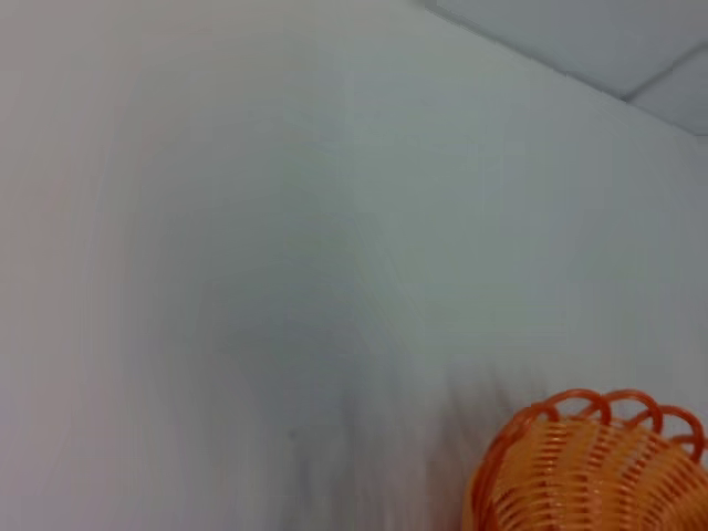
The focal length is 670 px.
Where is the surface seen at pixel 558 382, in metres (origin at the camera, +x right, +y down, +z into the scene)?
(0.095, 0.051, 0.304)

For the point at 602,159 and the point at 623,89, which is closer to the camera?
the point at 602,159

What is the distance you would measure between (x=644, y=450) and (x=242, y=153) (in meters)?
0.197

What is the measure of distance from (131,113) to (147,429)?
0.112m

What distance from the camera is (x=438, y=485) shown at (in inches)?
9.29

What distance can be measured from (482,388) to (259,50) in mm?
172

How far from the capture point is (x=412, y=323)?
10.53 inches

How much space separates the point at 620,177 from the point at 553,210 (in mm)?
103

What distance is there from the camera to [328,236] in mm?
263

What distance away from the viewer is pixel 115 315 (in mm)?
197

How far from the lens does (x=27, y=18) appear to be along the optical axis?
0.229m

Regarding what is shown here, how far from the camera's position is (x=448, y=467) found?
0.242m

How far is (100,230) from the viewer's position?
20.7 cm

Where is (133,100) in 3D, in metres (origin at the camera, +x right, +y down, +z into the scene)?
(-0.075, -0.060, 0.239)

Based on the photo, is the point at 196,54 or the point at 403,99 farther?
the point at 403,99

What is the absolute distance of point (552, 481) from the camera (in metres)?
0.250

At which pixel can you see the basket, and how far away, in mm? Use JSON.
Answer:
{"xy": [592, 466], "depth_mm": 261}

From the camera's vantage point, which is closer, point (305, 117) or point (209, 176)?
point (209, 176)
